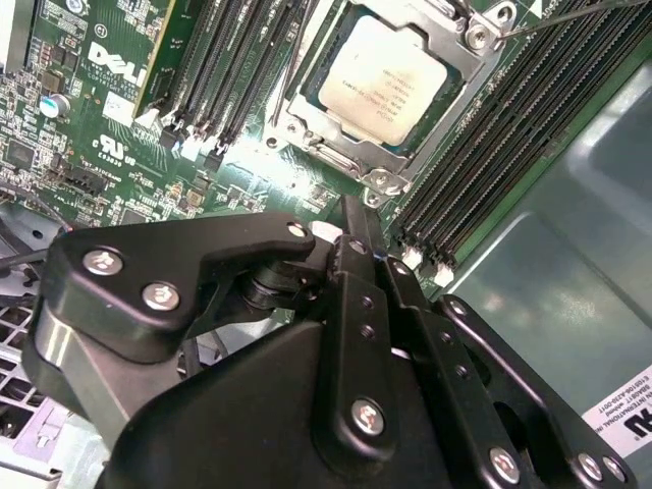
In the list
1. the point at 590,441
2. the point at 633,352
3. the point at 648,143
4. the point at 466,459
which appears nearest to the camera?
the point at 466,459

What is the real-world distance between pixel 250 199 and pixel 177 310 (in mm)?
138

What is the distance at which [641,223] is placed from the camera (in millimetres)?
142

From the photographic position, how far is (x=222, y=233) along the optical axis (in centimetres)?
9.9

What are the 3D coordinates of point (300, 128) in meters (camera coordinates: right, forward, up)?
(-0.011, 0.180, 0.050)

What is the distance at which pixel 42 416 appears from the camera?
19.8 cm

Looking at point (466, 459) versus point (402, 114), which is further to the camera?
point (402, 114)

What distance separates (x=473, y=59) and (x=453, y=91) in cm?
1.4

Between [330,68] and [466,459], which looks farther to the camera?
[330,68]

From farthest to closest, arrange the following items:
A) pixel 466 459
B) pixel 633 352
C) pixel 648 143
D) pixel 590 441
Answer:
1. pixel 648 143
2. pixel 633 352
3. pixel 590 441
4. pixel 466 459

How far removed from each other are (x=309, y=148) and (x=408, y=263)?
0.243 ft

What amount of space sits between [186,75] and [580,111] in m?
0.17

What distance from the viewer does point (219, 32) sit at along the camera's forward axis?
0.16 meters

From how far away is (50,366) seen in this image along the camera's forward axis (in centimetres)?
7.6

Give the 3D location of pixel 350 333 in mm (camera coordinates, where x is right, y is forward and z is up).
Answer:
(5, 83, -19)

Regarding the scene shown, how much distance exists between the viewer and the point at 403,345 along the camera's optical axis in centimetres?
10.3

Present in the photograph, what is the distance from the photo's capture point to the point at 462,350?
0.10 meters

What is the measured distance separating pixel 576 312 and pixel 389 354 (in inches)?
4.02

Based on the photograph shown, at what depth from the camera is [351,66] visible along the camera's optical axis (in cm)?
16.5

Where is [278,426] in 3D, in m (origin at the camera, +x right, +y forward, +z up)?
(-0.007, 0.064, -0.030)

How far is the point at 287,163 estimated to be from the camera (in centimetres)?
19.5

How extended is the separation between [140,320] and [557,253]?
16.5 centimetres

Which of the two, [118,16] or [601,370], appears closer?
[601,370]
